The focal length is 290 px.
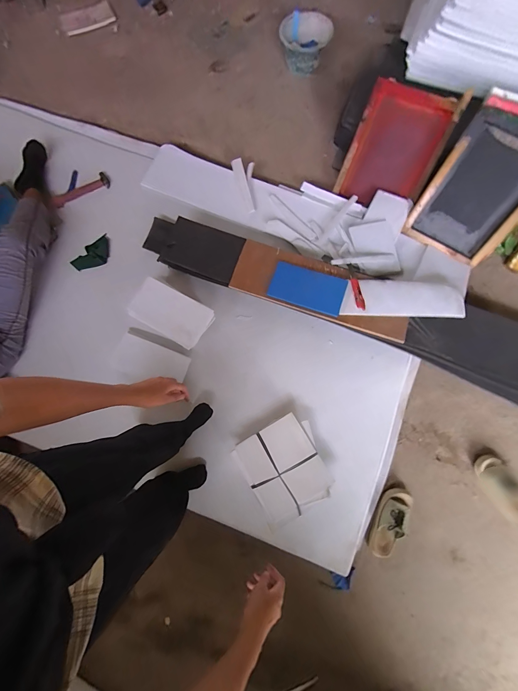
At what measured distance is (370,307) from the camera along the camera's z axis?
1.10m

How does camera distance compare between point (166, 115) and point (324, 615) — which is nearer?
point (324, 615)

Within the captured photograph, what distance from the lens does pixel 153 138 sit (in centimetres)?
149.7

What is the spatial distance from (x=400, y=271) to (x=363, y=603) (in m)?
1.32

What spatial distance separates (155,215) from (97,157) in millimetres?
432

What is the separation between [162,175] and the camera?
136.1 centimetres

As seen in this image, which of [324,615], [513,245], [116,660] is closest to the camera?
[116,660]

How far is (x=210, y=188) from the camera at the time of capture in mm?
1348

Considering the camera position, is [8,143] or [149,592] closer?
[149,592]

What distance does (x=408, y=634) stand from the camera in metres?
1.02

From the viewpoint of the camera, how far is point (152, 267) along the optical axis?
1.23 m

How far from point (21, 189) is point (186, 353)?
43.62 inches

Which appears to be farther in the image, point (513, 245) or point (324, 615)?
point (513, 245)

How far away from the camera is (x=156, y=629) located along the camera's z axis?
1.00m

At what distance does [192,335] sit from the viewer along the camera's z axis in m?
1.06

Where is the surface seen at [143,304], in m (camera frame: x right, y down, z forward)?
(-0.436, -0.156, 1.096)

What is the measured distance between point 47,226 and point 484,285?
74.02 inches

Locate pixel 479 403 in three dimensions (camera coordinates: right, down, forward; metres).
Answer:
(0.889, 0.232, 1.165)

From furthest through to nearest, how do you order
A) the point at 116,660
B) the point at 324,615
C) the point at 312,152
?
the point at 312,152, the point at 324,615, the point at 116,660

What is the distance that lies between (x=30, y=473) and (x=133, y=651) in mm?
1066

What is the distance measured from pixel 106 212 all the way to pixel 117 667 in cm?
172.4

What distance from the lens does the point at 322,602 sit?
3.824 ft

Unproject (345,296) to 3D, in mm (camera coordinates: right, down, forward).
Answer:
(331, -189, 1113)
